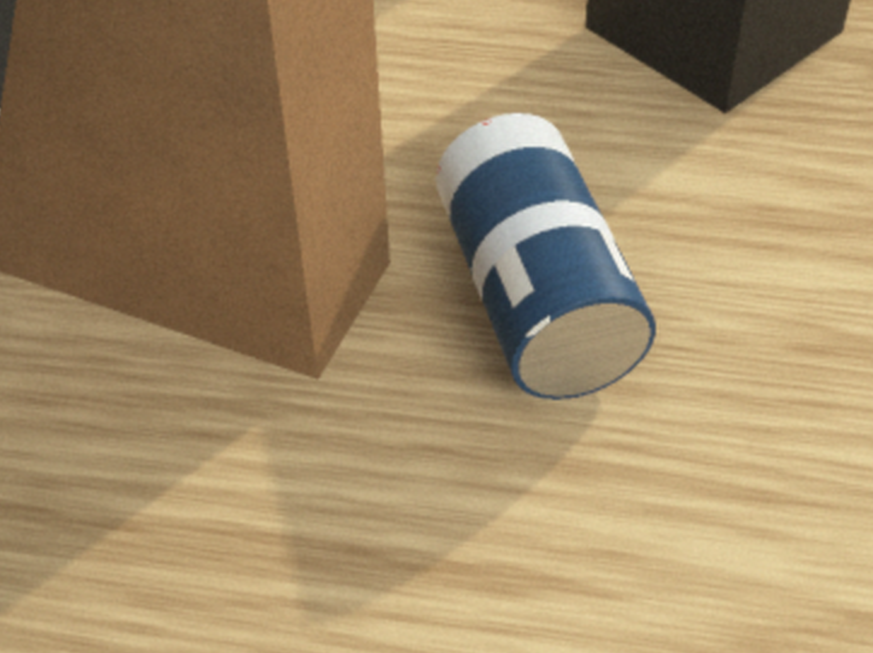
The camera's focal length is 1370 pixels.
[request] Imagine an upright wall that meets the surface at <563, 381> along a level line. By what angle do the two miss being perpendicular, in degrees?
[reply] About 90°
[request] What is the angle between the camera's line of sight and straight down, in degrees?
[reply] About 40°
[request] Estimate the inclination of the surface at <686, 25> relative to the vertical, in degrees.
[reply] About 0°
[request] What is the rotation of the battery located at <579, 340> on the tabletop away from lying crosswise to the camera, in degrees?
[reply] About 74°
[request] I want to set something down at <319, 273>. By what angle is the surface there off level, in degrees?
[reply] About 90°
